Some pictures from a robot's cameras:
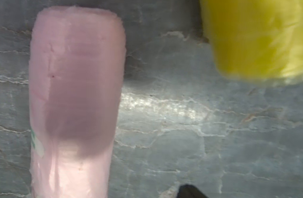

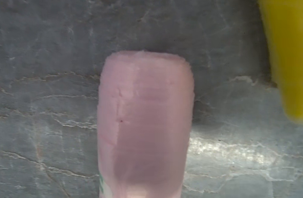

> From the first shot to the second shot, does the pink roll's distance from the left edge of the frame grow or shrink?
Grow.
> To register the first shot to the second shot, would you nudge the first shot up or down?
Down.
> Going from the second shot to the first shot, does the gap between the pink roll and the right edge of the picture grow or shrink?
Grow.
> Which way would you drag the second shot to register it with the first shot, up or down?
Up.
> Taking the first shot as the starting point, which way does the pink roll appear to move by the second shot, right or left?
Right.
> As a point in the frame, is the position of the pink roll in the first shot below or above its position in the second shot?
Above.
